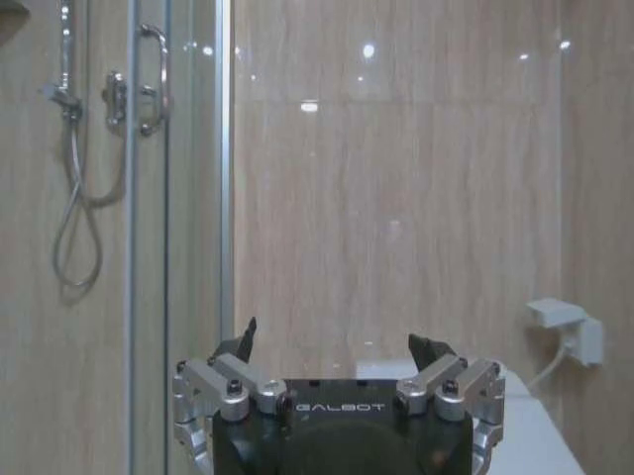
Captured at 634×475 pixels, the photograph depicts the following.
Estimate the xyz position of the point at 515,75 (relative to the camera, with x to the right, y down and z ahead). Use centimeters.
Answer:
(64.8, -41.9, 105.6)

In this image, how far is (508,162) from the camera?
1043 millimetres

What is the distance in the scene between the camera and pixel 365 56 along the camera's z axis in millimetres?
1043

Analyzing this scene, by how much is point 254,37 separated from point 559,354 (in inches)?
47.46

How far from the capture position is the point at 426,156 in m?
1.038

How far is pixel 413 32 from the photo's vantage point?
1053 mm

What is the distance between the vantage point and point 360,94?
3.403ft

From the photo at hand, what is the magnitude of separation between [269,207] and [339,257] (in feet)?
0.814

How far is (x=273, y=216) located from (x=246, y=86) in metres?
0.323

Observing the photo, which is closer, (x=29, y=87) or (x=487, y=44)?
(x=29, y=87)

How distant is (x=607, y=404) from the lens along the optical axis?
872 millimetres

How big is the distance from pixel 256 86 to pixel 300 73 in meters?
0.146

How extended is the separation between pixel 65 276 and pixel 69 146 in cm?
34.7

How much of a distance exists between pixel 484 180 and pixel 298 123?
0.618 meters

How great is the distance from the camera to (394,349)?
3.347 ft

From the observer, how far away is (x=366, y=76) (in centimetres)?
104.1

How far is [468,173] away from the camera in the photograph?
1039 millimetres

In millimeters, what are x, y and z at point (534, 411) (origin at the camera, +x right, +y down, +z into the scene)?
(434, 254, 646)

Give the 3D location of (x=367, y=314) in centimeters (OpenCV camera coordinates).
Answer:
(14.8, 16.6, 101.6)

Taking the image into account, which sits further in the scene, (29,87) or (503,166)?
(503,166)
